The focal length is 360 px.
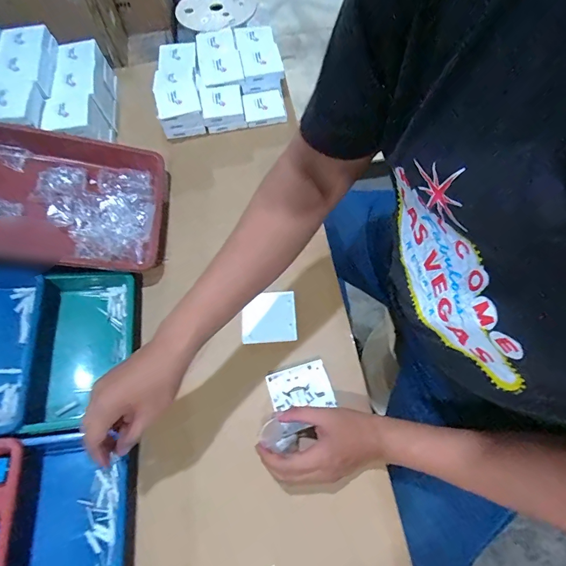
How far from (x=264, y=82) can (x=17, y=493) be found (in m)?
0.831

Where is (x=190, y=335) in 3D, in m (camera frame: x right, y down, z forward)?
(-0.103, 0.059, 0.408)

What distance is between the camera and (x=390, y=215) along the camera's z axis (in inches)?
25.97

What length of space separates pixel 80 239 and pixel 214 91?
0.416m

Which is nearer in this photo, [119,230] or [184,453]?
[184,453]

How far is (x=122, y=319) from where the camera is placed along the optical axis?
0.591m

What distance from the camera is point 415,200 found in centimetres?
34.0

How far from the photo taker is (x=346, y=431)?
1.491ft

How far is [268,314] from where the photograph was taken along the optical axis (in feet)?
1.949

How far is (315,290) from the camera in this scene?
0.633 m

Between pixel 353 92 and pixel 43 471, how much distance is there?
57.5 cm

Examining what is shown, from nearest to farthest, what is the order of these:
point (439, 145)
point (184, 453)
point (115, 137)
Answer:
point (439, 145) < point (184, 453) < point (115, 137)

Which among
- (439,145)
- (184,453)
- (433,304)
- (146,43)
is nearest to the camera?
(439,145)

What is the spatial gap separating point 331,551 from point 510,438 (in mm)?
307

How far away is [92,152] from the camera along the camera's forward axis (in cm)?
69.5

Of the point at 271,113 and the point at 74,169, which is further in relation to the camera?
the point at 271,113

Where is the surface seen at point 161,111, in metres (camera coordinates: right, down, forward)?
(-0.244, -0.345, 0.733)

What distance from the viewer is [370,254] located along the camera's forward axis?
26.51 inches

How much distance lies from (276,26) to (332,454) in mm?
2181

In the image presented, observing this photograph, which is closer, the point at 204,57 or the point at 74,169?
the point at 74,169

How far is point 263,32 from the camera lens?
0.850 m

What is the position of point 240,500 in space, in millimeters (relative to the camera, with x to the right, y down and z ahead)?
(-63, 326, 547)

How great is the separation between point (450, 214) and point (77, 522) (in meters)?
0.559
